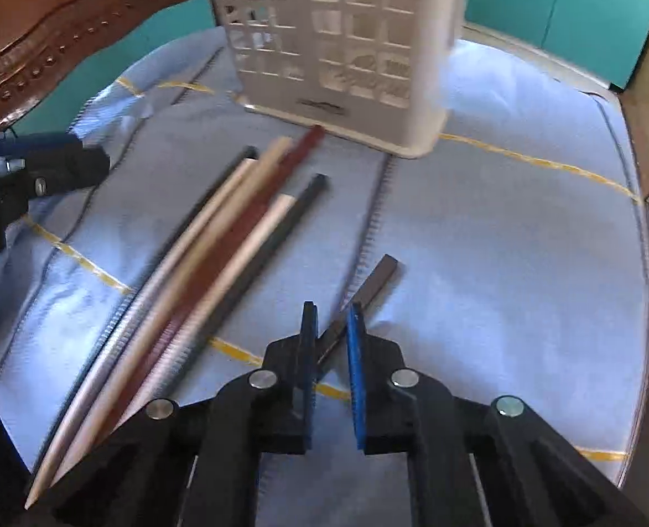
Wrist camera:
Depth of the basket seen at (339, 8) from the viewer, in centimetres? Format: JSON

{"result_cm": 12.5}

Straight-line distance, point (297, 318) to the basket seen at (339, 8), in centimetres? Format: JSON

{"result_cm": 14.2}

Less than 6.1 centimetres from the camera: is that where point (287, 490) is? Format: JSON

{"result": false}

